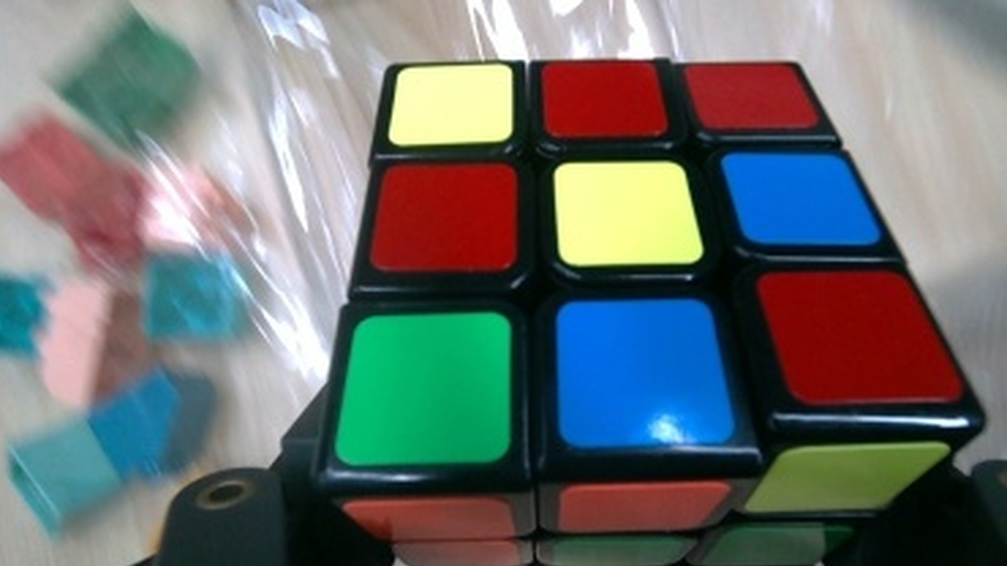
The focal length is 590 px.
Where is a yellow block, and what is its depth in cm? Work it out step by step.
Pixel: (450, 99)
Edges: (394, 107), (514, 102)
Apparent span = √((514 − 394)² + (107 − 102)²) = 120 px
True span ≈ 1.7 cm
Depth = focal length × true span / apparent span = 590 × 1.7 / 120 = 8.4 cm
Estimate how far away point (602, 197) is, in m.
0.073
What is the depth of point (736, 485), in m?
0.060
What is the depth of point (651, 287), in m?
0.068
